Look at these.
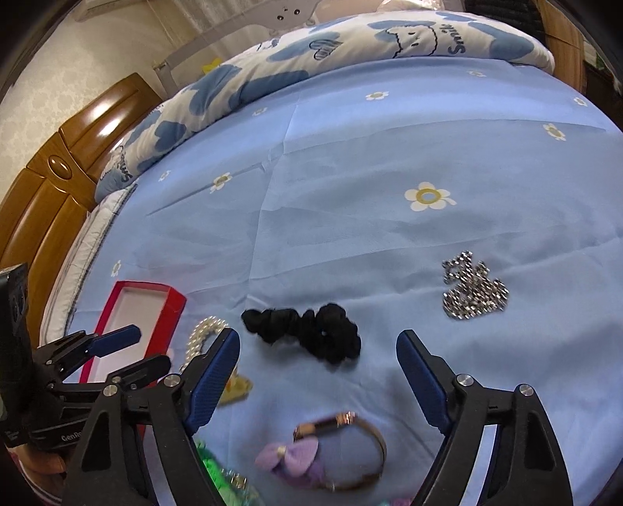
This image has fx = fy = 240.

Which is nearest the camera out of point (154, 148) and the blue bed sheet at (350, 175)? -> The blue bed sheet at (350, 175).
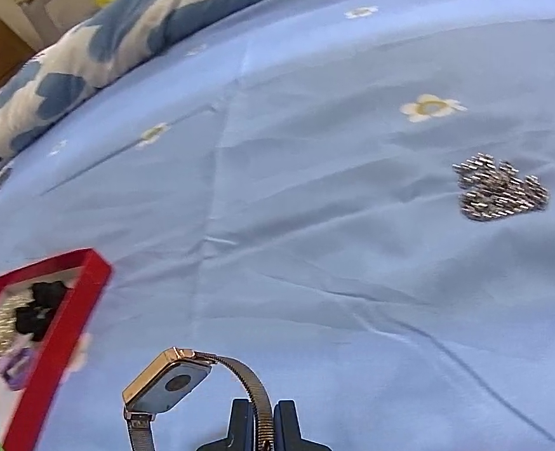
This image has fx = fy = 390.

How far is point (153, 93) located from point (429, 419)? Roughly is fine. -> 63cm.
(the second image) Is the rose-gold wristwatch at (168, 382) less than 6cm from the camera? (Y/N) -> N.
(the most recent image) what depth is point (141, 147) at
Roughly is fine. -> 47cm.
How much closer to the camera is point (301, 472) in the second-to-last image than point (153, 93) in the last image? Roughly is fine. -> 51cm.
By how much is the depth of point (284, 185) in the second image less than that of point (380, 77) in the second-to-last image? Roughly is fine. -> 15cm.
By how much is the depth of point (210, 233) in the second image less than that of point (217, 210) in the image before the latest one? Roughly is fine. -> 5cm.
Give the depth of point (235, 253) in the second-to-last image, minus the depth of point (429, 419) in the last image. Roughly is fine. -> 13cm.
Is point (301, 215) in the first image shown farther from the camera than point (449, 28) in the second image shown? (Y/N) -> N.
